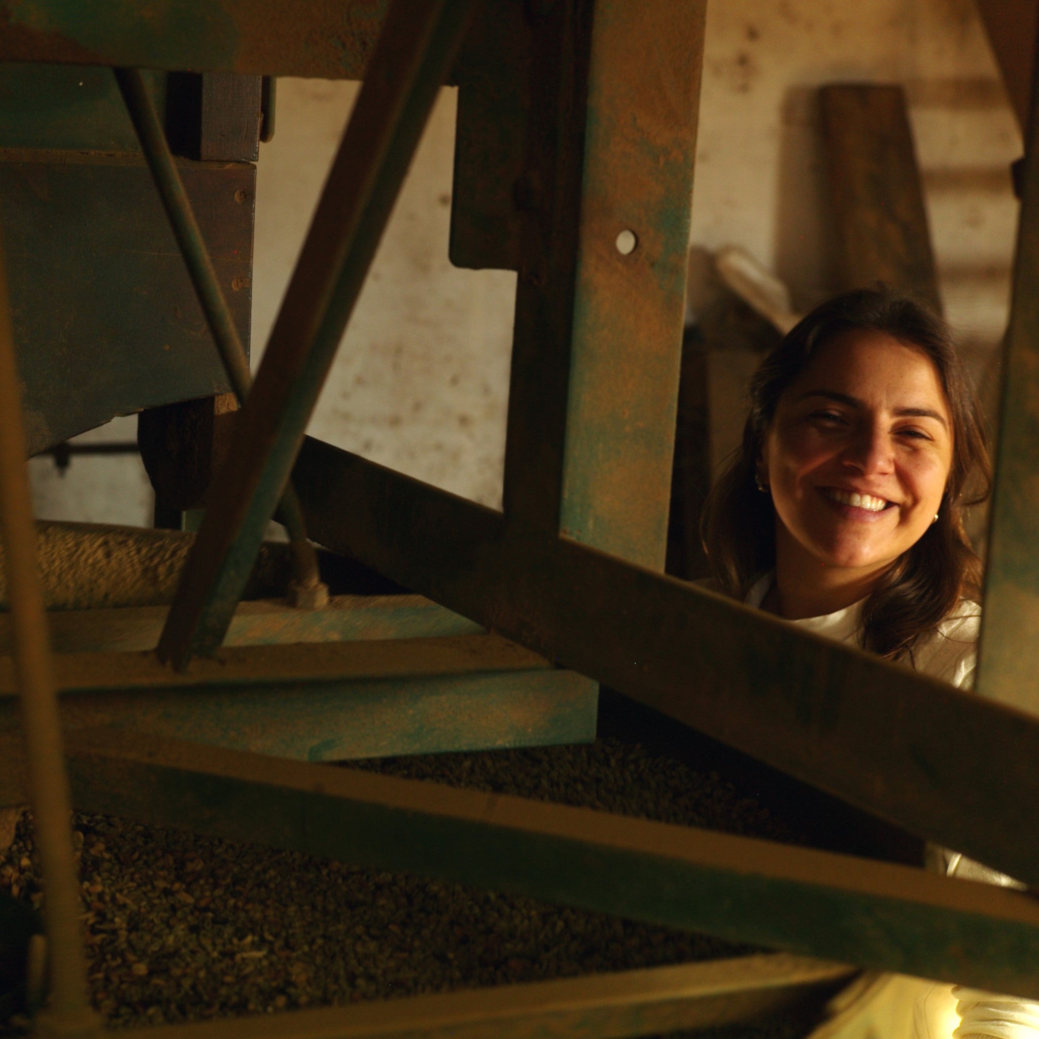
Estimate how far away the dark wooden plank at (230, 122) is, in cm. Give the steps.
Edges: (230, 73), (230, 161)
Actual size ≈ 6.8 cm
Apparent size = 161 - 73 = 88 px
Focal length ≈ 2720 px
Distance from the camera = focal length * actual size / apparent size = 2720 * 6.8 / 88 = 210.2 cm
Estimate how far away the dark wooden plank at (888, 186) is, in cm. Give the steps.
Edges: (822, 87), (939, 315)
Actual size ≈ 41.2 cm
Apparent size = sqrt((939 - 822)^2 + (315 - 87)^2) = 256 px
Distance from the camera = focal length * actual size / apparent size = 2720 * 41.2 / 256 = 437.8 cm
